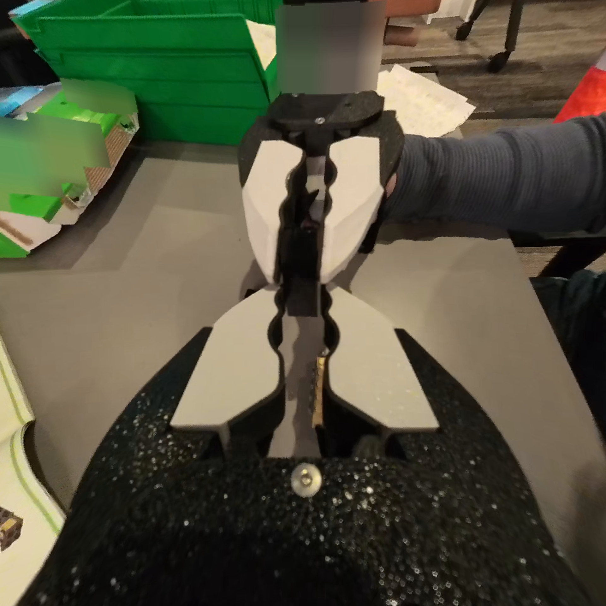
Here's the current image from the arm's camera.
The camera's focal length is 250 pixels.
The picture puts the spot at pixel (464, 107) at a depth of 13.8 inches.
The picture puts the grey table at (115, 328) at a depth of 8.9 inches.
The picture puts the spot at pixel (81, 227) at a depth of 11.6 inches.
The picture puts the black Lego brick at (303, 301) at a depth of 4.9 inches.
The picture puts the spot at pixel (8, 576) at a depth of 5.5 inches.
